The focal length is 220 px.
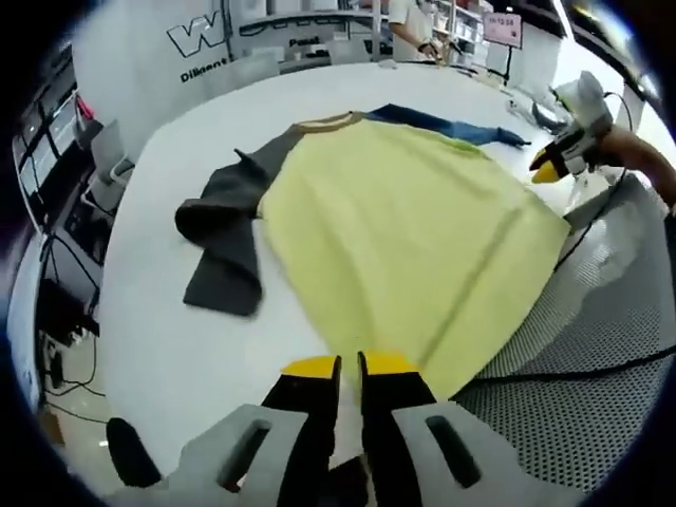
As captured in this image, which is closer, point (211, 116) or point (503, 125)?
point (503, 125)

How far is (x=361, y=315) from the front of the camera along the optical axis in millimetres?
166

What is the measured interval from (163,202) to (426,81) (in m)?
0.943

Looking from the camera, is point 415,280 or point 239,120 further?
point 239,120

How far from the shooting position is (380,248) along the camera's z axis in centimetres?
19.7

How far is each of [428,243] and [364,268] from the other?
66 mm

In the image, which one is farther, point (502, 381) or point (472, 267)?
point (472, 267)

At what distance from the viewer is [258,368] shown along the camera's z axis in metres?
0.147

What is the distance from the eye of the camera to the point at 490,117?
0.442 m

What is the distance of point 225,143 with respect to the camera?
0.370 m

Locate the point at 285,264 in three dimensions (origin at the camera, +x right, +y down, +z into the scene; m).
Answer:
(-0.052, 0.010, 0.196)

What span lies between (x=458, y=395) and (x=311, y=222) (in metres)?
0.201

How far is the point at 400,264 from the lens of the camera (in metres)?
0.187

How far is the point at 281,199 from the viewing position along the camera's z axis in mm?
240

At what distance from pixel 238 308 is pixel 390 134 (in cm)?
32.9

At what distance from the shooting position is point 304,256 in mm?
199

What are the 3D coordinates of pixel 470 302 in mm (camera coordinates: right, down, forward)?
(106, 41, 162)

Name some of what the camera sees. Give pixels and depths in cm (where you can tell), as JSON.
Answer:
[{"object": "perforated grey mat", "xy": [613, 349]}, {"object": "white counter", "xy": [180, 349], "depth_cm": 15.3}]
